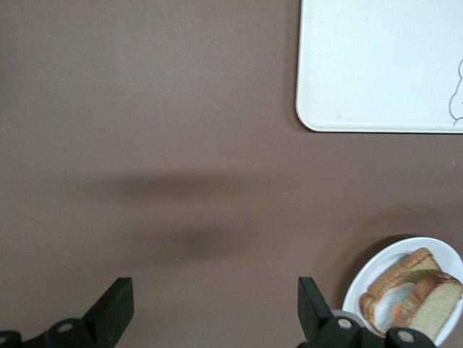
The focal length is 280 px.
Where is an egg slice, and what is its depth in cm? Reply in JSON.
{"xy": [386, 307], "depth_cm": 41.8}
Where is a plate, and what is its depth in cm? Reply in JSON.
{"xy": [447, 257], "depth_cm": 42.5}
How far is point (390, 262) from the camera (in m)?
0.43
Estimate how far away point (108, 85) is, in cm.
30.4
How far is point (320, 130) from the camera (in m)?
0.37
